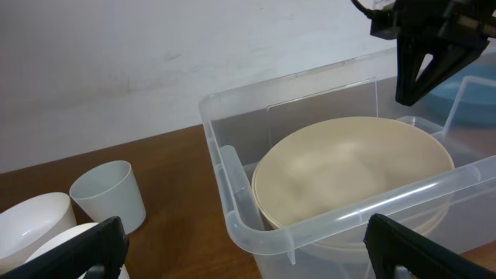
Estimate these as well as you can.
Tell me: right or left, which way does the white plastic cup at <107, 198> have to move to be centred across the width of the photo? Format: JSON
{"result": "right"}

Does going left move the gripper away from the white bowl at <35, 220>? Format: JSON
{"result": false}

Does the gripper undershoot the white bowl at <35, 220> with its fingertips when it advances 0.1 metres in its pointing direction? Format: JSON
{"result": true}

